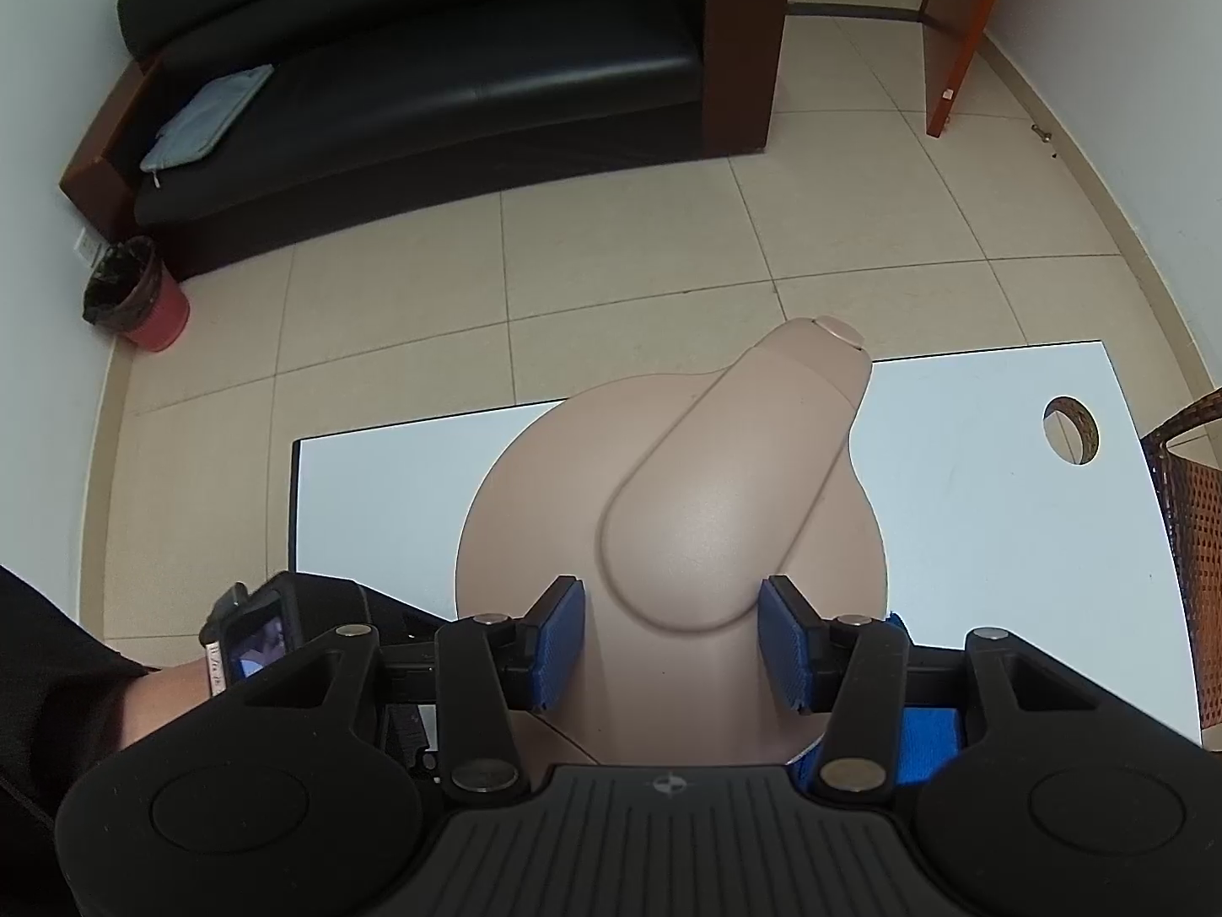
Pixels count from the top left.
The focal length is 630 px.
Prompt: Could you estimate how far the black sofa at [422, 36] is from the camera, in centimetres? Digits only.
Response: 128.8

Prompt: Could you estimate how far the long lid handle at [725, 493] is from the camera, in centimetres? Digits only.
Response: 18.6

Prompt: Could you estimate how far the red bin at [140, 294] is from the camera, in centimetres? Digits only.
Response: 120.9

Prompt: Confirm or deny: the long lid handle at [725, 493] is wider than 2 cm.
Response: yes

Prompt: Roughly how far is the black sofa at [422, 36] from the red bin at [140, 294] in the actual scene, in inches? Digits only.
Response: 40.1

